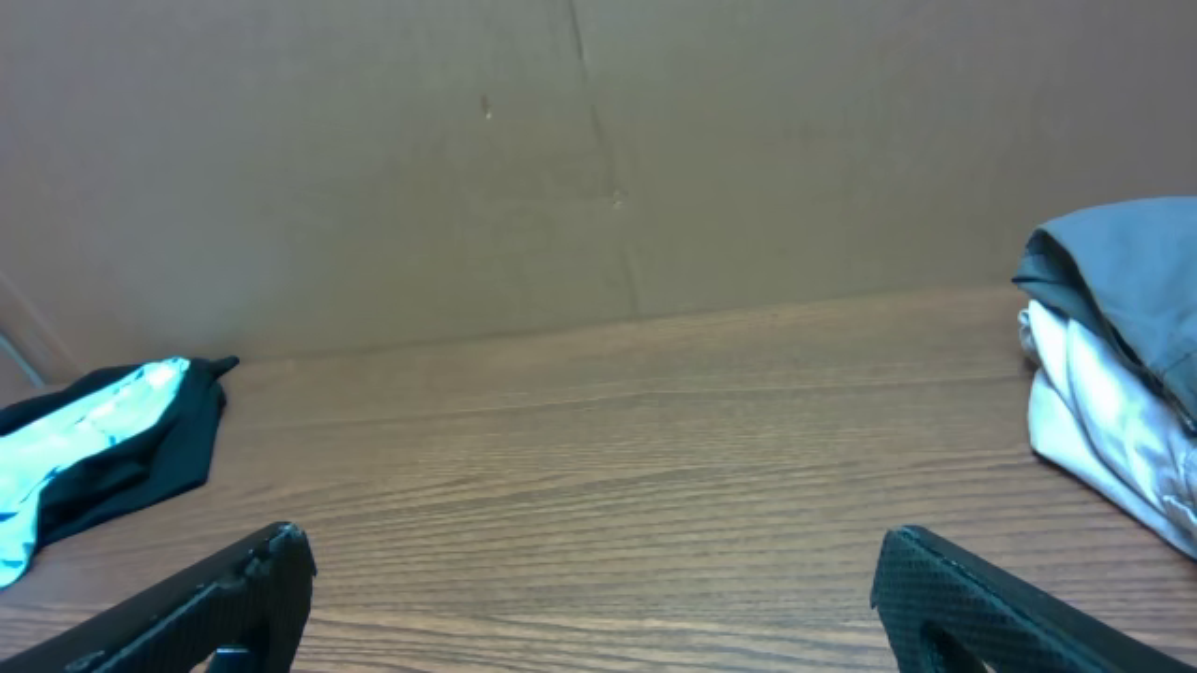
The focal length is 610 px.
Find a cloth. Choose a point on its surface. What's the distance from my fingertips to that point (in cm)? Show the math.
Where the fingertips would meet: at (592, 556), depth ≈ 9.5 cm
Cloth: at (1108, 430), depth ≈ 30.7 cm
Forward = object depth - fingertip depth = 30.7 - 9.5 = 21.2 cm
Right of the fingertips ≈ 26.4 cm
Down from the fingertips ≈ 1.5 cm
Straight-line distance = sqrt(forward^2 + right^2 + down^2) = sqrt(21.2^2 + 26.4^2 + 1.5^2) = 33.9 cm
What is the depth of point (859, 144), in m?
0.526
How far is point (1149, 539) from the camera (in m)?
0.289
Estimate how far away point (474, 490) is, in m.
0.437
